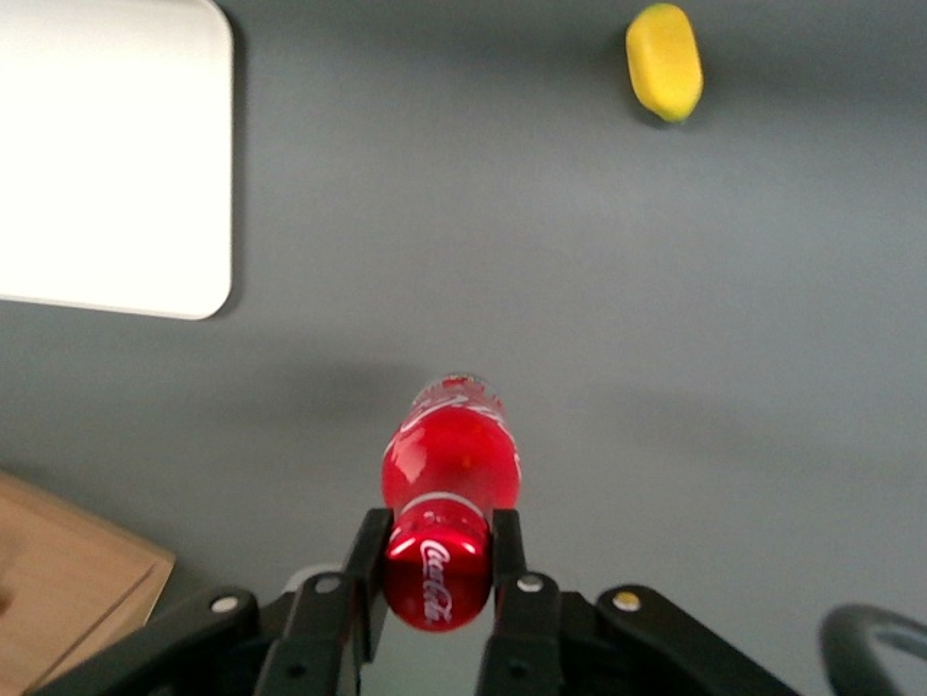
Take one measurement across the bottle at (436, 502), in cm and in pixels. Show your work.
True size ≈ 4.1 cm
Edge pixels: (386, 502), (514, 502)
Size in the image = 514 − 386 = 128 px
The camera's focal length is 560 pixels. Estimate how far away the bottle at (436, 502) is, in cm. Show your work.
Depth = focal length × true size / size in the image = 560 × 4.1 / 128 = 17.9 cm
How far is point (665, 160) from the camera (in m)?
0.485
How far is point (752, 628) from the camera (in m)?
0.573
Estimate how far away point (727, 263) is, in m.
0.503
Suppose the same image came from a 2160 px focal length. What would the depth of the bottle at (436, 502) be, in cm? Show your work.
Depth = focal length × true size / size in the image = 2160 × 4.1 / 128 = 69.2 cm
